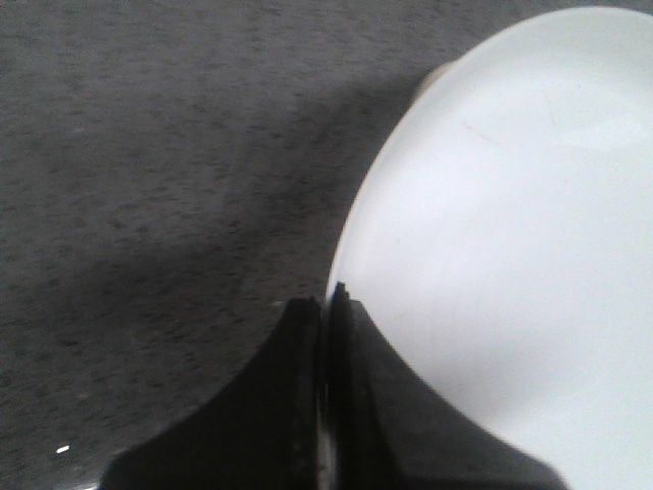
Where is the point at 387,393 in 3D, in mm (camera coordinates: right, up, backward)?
(9, -26, -76)

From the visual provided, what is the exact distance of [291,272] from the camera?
23.4cm

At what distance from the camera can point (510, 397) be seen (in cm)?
17.6

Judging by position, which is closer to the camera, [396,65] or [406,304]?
[406,304]

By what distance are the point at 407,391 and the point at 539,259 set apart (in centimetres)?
11.7

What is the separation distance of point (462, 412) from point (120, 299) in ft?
0.470

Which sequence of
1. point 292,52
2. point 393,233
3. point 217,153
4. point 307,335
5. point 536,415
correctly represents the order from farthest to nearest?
point 292,52, point 217,153, point 536,415, point 393,233, point 307,335

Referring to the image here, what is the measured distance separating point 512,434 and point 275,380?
13.1cm

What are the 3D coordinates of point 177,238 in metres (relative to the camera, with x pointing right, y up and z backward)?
(-0.067, -0.007, -0.224)

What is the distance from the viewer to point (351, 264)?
0.153m

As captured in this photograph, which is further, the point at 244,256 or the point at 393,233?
the point at 244,256

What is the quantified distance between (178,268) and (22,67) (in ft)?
0.369

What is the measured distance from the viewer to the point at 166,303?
0.712 ft

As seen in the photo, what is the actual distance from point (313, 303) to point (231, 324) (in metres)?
0.119

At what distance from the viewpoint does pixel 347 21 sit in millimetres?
272

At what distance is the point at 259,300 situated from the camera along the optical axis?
0.228 m

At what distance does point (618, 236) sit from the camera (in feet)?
0.607

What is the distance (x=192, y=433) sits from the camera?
0.063m

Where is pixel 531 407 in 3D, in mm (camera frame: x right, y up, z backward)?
(72, -66, -179)

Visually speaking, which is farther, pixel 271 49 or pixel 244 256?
pixel 271 49

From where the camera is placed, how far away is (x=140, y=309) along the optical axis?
0.214 meters

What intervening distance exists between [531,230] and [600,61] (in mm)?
60

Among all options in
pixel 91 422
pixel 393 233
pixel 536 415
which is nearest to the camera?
pixel 393 233
